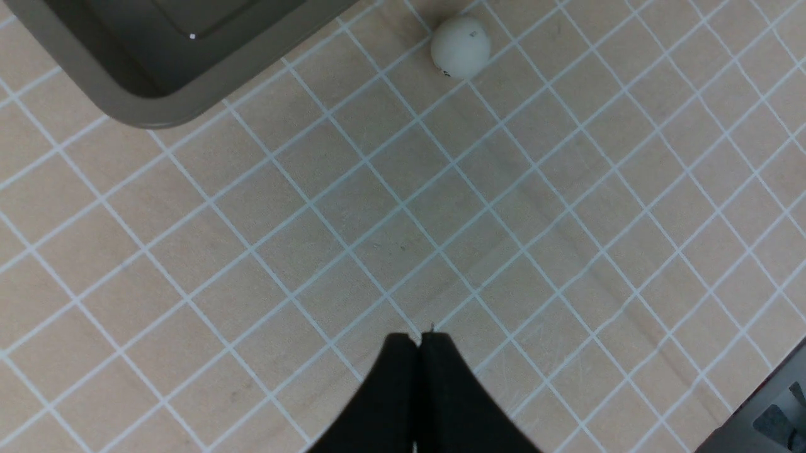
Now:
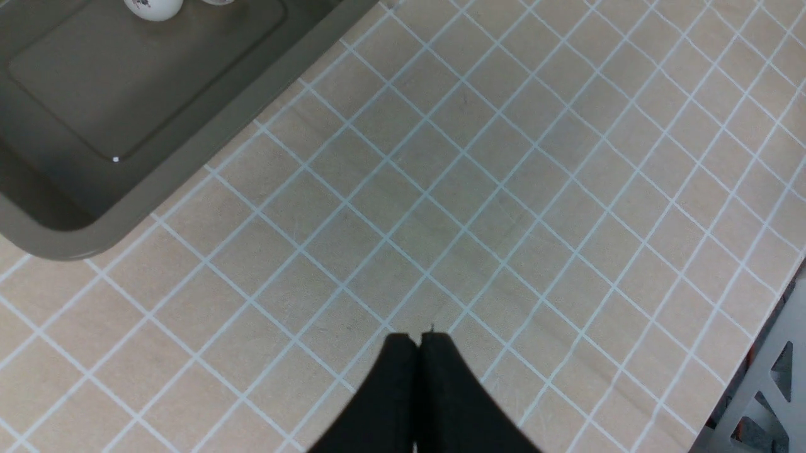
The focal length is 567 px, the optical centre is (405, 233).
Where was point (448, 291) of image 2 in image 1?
[507, 227]
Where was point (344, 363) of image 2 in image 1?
[393, 282]
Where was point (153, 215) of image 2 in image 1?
[225, 101]
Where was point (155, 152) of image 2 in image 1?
[233, 35]
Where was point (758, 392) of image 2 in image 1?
[794, 383]
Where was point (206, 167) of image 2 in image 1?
[283, 60]
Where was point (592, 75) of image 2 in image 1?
[698, 23]
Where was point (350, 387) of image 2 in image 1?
[396, 307]
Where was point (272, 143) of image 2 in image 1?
[351, 44]
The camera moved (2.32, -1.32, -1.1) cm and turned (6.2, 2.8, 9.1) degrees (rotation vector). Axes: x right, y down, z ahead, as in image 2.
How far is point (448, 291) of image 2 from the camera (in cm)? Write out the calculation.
Same point in image 1: (507, 227)
Lens distortion: small
Without the rotation = (507, 227) rotated by (-6.2, -2.8, -9.1) degrees = (482, 274)
Shift in x = 482 - 448 = 34 px
Pixels from centre = 482 - 405 = 77 px
Depth = (focal length * move right - pixels from centre * move ahead) / shift = (567 * 2.32 - 77 * (-1.1)) / 34 = (1315.44 - (-84.7)) / 34 = 1400.14 / 34 = 41.2 cm
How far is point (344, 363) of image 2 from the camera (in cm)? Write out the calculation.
Same point in image 1: (393, 282)
Lens distortion: small
Without the rotation = (393, 282) rotated by (-6.2, -2.8, -9.1) degrees = (378, 348)
Shift in x = 378 - 344 = 34 px
Pixels from centre = 378 - 405 = -27 px
Depth = (focal length * move right - pixels from centre * move ahead) / shift = (567 * 2.32 - (-27) * (-1.1)) / 34 = (1315.44 - 29.7) / 34 = 1285.74 / 34 = 37.8 cm
